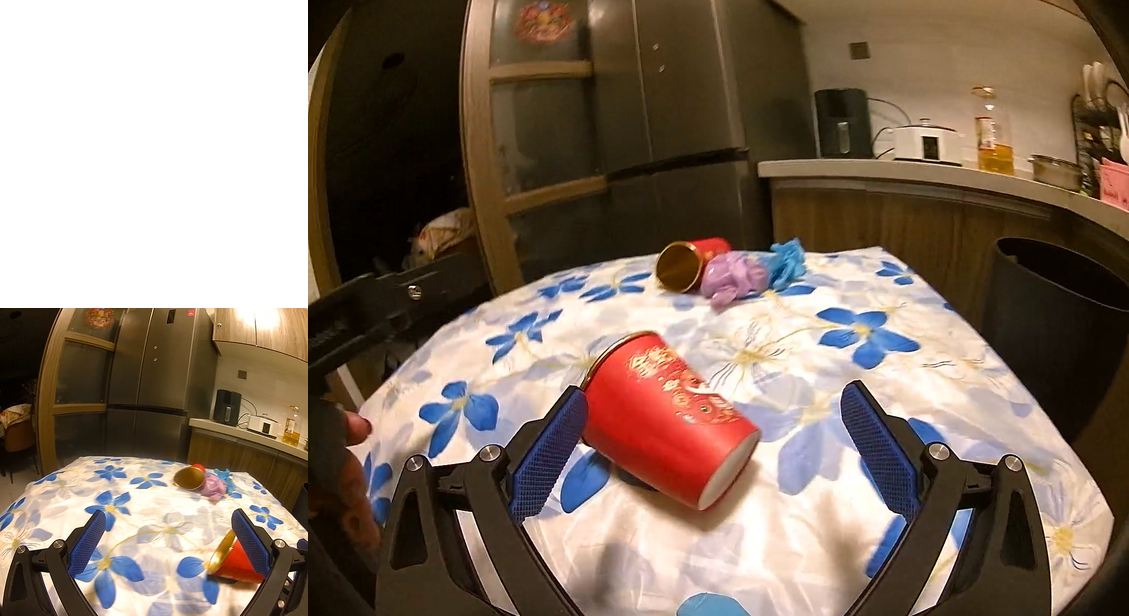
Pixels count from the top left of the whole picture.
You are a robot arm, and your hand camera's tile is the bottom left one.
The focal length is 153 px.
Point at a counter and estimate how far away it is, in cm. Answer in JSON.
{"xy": [244, 432], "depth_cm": 84.4}
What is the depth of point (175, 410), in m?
0.90
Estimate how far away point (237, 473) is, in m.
0.64
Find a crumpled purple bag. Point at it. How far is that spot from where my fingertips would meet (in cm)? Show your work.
Where the fingertips would meet: at (168, 509), depth: about 13.1 cm
Crumpled purple bag: at (213, 490), depth: about 35.3 cm
Ahead = object depth - fingertip depth = 35.3 - 13.1 = 22.2 cm
Right of the fingertips: about 10.7 cm
Down from the fingertips: about 1.4 cm
Distance = sqrt(ahead^2 + right^2 + down^2) = sqrt(22.2^2 + 10.7^2 + 1.4^2) = 24.7 cm
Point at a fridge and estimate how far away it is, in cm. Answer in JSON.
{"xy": [157, 382], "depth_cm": 88.9}
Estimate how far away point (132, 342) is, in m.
0.86
